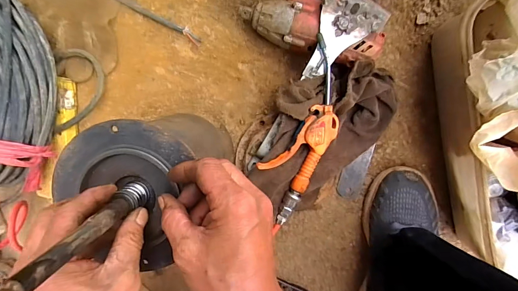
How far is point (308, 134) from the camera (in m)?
0.391
